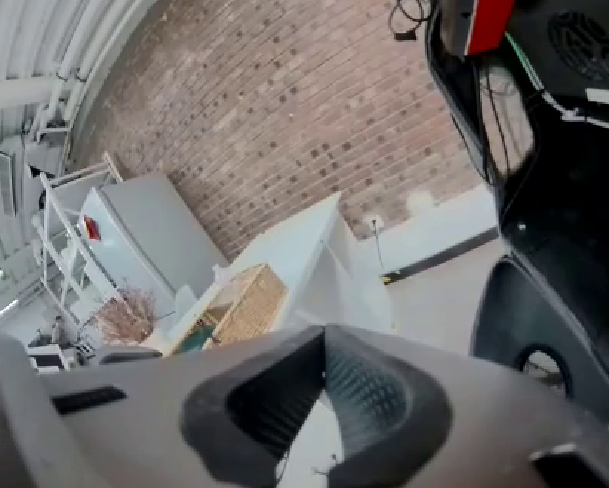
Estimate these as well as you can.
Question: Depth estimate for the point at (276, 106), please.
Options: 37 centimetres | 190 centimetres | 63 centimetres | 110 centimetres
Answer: 110 centimetres

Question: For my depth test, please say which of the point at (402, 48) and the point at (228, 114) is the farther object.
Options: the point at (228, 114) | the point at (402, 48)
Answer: the point at (228, 114)

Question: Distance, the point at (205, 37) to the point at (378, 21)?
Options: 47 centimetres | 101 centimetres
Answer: 101 centimetres

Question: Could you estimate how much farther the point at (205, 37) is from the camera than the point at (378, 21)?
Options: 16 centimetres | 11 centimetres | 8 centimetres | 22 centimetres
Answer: 22 centimetres

